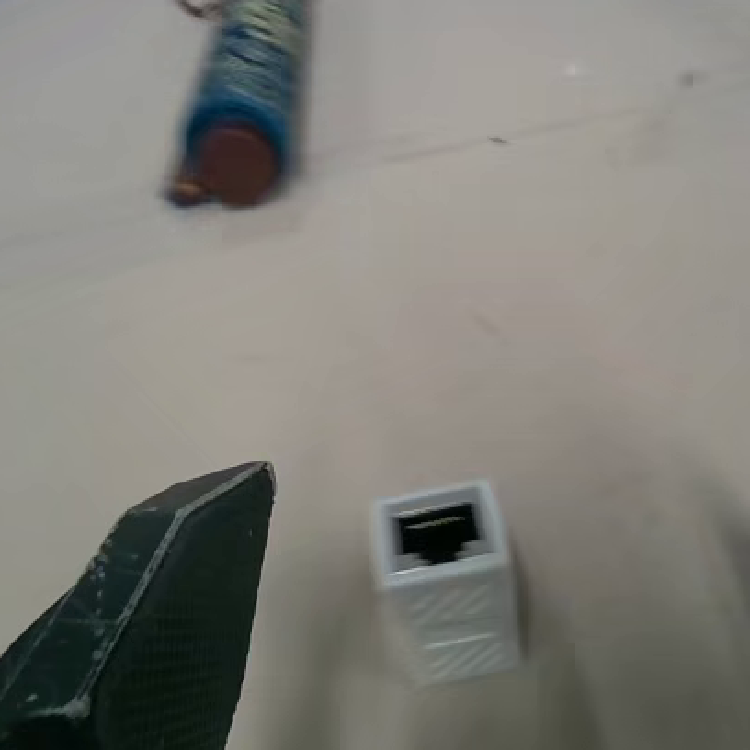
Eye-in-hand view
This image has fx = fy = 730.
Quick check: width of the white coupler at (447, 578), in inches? 0.8 in.
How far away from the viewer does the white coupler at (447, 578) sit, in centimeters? 10.9 cm.
